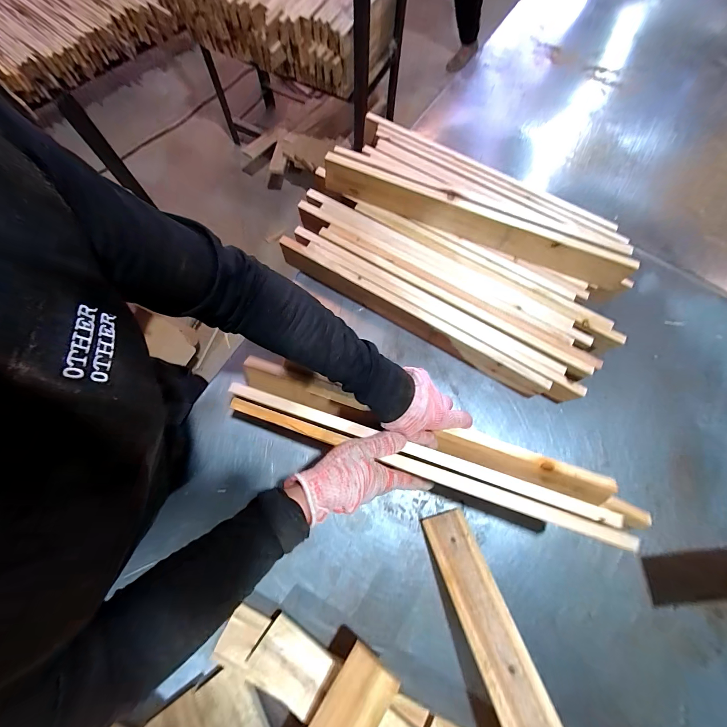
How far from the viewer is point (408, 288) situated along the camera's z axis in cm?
52.5

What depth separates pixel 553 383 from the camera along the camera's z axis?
480mm

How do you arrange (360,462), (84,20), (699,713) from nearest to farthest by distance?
(360,462) → (699,713) → (84,20)

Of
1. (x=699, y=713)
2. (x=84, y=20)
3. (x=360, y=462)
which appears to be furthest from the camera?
(x=84, y=20)

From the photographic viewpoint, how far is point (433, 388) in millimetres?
386

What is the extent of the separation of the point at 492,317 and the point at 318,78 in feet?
3.554

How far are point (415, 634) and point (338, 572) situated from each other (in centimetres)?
12.6

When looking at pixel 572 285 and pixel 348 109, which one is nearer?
pixel 572 285

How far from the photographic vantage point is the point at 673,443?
20.24 inches

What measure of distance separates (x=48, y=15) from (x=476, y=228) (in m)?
2.352

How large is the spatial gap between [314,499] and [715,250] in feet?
2.943

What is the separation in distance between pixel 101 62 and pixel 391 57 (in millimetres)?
1398

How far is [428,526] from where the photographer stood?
460mm

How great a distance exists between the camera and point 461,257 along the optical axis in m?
0.541

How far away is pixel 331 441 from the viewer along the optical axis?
39.4 cm

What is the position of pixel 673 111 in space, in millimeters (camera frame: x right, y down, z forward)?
(908, -738, 940)

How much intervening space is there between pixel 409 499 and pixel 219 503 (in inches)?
10.93

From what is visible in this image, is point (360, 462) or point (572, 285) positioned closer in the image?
point (360, 462)

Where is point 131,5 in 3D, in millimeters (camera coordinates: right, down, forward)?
(-1098, -1695, 1520)

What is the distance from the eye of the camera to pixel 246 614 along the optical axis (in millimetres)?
415

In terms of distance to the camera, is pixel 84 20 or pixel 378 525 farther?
pixel 84 20

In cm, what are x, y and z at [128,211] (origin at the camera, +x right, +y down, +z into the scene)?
(-16.1, -10.4, 22.0)

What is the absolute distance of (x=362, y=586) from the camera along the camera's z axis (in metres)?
0.444
